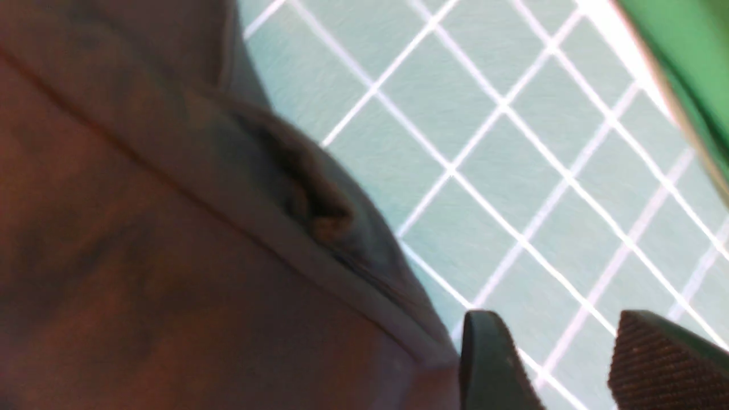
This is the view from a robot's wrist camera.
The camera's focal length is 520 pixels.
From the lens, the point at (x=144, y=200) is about 18.2 cm away.
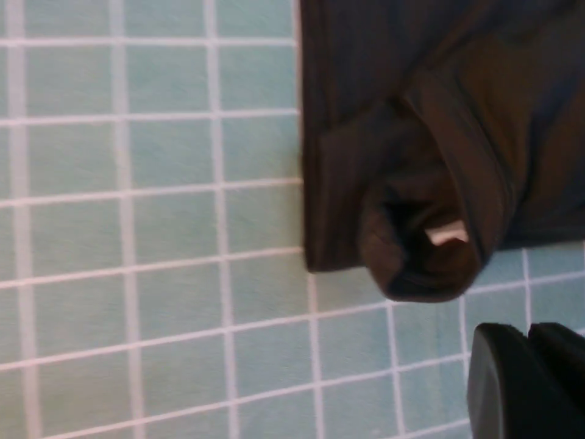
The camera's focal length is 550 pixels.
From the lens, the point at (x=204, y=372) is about 29.3 cm away.
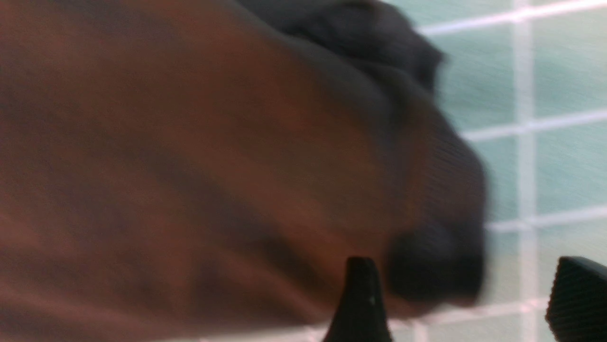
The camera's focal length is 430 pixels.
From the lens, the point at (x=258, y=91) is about 14.7 cm away.
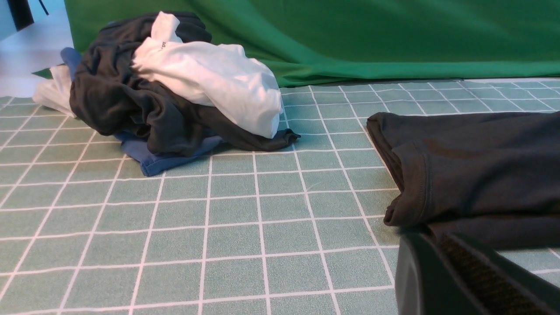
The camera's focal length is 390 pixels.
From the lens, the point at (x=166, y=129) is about 40.0 cm away.
